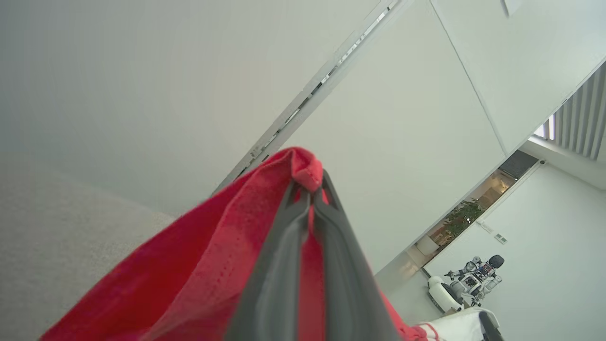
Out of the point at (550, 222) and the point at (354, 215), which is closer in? point at (354, 215)
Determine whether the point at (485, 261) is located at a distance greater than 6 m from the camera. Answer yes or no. No.
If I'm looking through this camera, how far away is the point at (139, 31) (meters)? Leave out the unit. 0.56
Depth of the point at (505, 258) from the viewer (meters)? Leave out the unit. 2.86
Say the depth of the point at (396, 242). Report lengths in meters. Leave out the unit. 1.29
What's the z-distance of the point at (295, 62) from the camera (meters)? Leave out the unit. 0.71
